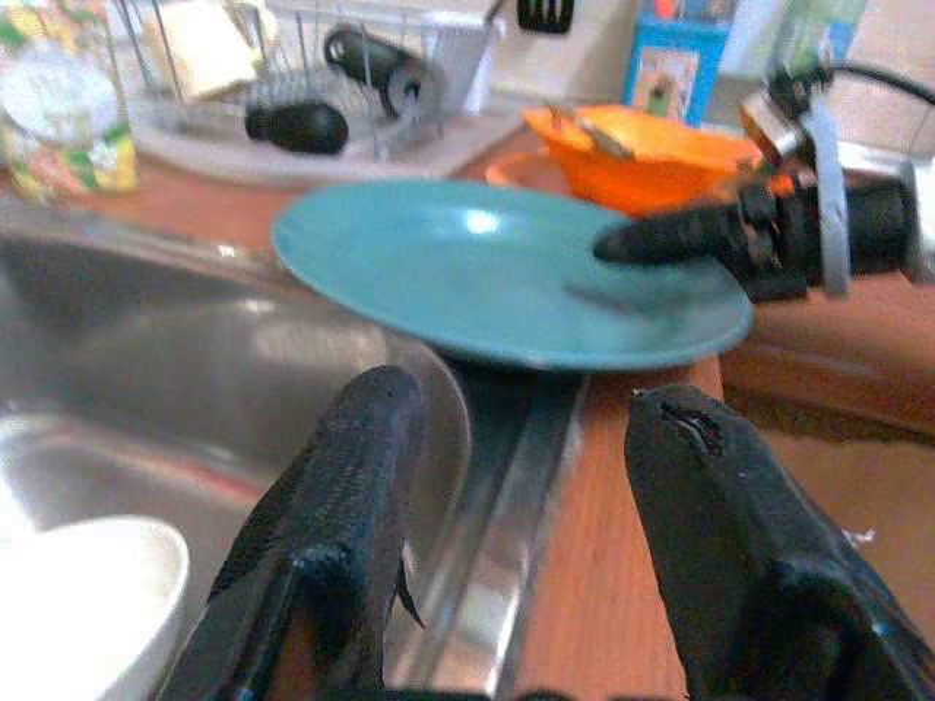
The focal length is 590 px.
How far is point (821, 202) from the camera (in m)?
0.260
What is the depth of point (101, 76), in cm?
38.4
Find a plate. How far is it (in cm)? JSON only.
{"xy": [482, 270], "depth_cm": 33.7}
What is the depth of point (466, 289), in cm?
31.5
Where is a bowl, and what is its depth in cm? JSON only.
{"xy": [81, 584], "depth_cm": 31.3}
